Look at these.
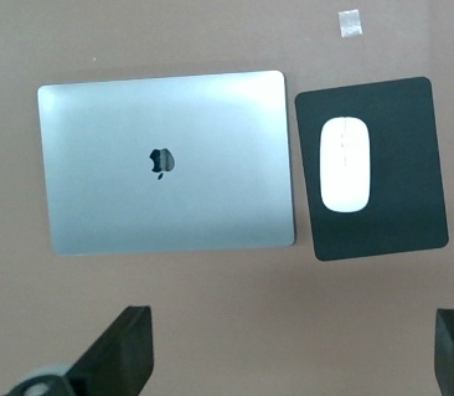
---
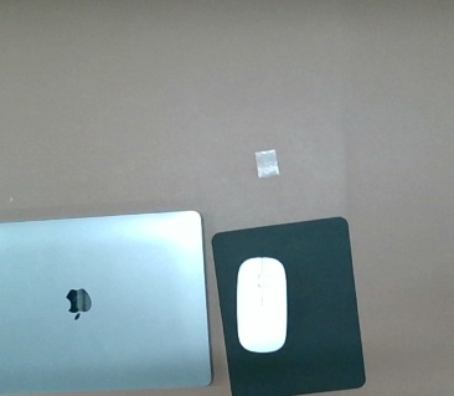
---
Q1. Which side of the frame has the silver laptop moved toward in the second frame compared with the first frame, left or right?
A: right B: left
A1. B

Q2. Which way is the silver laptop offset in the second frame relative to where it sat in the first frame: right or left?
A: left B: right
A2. A

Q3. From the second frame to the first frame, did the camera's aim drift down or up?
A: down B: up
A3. A

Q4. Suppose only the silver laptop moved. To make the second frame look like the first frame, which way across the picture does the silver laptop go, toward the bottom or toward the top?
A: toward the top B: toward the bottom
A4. A

